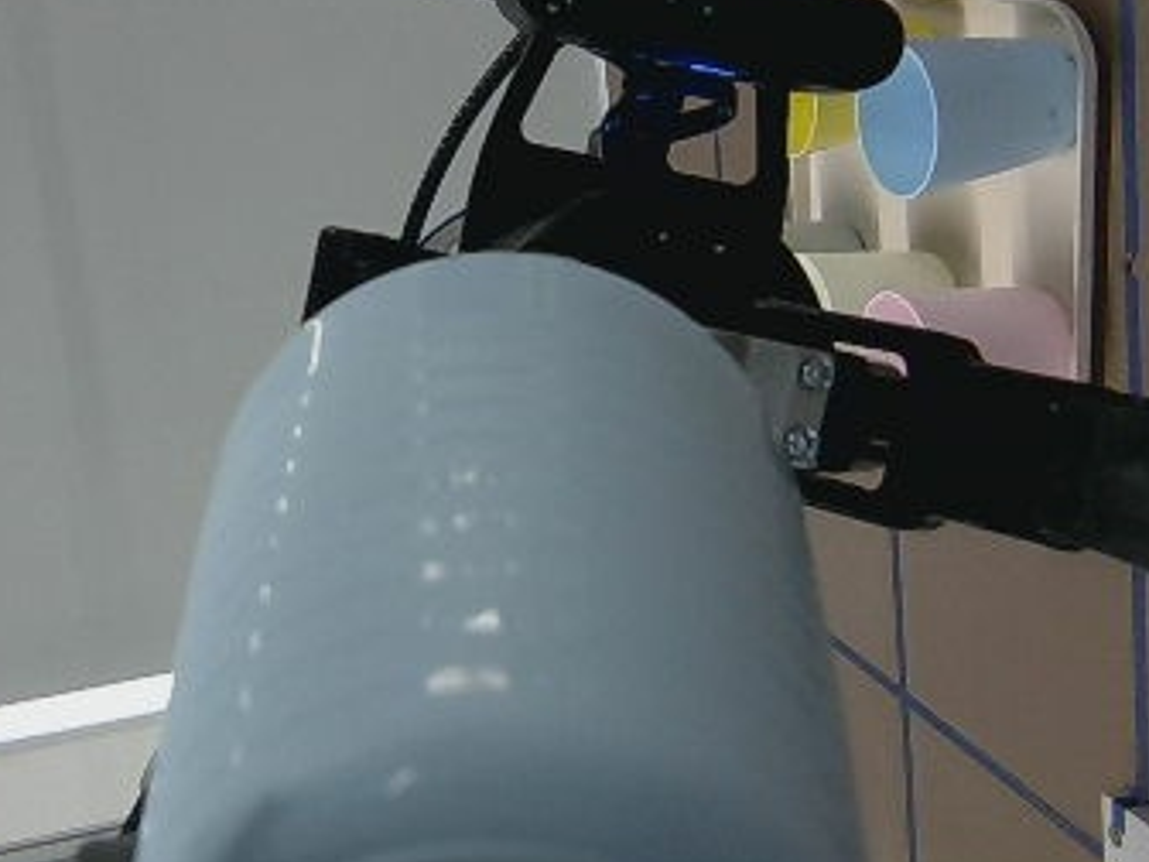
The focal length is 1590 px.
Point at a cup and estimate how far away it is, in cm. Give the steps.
Pixel: (972, 111)
Edge pixels: (862, 134), (1079, 72)
Size in pixels = sqrt((1079 - 862)^2 + (134 - 72)^2) = 226 px
True size: about 10.3 cm
Distance from the camera = focal length * true size / size in pixels = 1590 * 10.3 / 226 = 72.5 cm
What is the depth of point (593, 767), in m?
0.108
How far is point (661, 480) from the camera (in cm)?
13.3
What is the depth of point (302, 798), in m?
0.110
